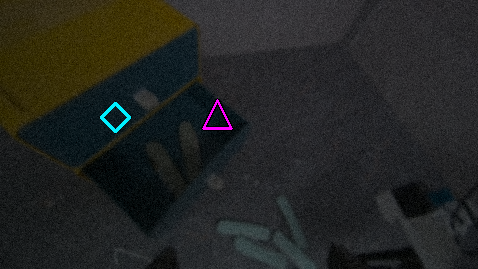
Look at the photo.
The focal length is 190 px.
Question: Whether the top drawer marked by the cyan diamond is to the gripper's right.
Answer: No.

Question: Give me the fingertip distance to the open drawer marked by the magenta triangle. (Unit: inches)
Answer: My estimate: 9.9 in.

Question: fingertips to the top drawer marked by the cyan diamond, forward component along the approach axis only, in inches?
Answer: Estimated 5.0 in.

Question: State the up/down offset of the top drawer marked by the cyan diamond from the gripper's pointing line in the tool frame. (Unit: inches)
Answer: That's 1.2 in up, gripper frame.

